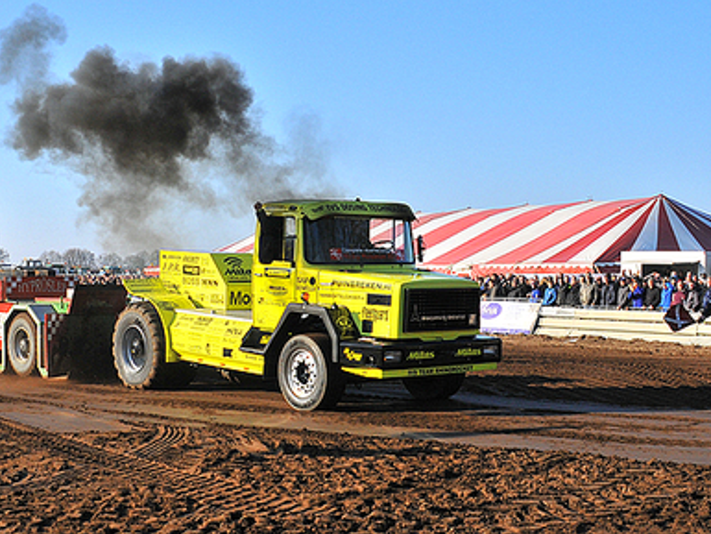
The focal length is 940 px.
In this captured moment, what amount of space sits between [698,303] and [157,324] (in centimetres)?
1397

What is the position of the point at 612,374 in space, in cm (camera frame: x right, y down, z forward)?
(417, 175, 1583)

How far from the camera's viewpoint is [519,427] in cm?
1043

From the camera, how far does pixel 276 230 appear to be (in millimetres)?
11755

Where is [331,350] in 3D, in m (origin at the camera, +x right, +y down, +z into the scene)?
(-0.29, 0.99, 11.23)

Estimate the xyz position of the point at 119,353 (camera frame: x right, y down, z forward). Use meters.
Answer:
(-3.52, 1.30, 13.85)

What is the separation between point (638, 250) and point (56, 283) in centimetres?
2075

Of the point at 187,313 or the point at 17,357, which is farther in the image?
the point at 17,357

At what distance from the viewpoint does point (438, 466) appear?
8.04 meters

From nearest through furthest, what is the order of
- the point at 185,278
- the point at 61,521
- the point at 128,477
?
the point at 61,521
the point at 128,477
the point at 185,278

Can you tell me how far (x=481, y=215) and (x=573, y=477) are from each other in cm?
3533

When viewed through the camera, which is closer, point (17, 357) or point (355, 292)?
point (355, 292)

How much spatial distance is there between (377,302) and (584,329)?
1399 centimetres

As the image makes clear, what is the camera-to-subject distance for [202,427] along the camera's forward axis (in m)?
10.1

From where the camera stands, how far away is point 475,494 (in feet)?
23.0

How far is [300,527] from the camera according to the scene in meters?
6.00

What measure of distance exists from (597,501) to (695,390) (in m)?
7.57

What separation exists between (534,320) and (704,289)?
4.31 metres

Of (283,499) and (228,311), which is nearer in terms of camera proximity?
(283,499)

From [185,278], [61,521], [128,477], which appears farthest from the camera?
[185,278]

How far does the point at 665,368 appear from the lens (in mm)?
16667

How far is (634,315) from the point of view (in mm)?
22842

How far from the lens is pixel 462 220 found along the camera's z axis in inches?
1667
